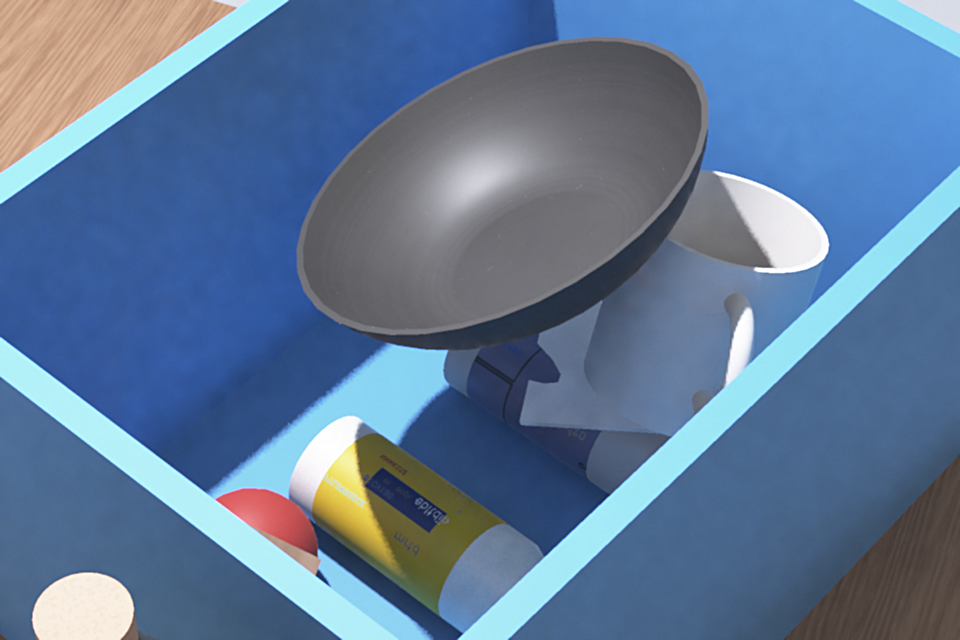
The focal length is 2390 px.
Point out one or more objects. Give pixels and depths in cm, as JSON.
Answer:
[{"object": "mug", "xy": [704, 302], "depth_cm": 99.6}, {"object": "bottle", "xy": [409, 522], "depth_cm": 105.9}]

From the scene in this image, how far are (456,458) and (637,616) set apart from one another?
24.9cm

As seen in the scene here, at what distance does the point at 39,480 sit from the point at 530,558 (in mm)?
232

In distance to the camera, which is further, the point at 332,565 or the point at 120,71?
the point at 120,71

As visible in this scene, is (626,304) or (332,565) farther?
(332,565)

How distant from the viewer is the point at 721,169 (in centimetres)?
116.9

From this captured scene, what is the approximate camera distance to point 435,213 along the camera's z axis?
105.4 cm

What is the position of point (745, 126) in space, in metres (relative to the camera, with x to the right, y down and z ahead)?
(0.127, -0.092, 1.137)

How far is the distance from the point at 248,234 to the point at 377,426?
0.12m

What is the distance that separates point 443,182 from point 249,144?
8.9cm

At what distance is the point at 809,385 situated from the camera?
3.039ft

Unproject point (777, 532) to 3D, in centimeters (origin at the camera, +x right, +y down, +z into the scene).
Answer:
(12.4, 8.8, 99.1)

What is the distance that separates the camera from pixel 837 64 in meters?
1.07

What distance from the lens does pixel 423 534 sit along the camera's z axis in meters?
1.05

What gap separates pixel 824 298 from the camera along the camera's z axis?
0.92 metres

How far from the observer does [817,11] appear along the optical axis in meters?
1.06

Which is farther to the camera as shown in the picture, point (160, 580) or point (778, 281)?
point (778, 281)

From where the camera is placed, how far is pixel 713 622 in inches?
38.87
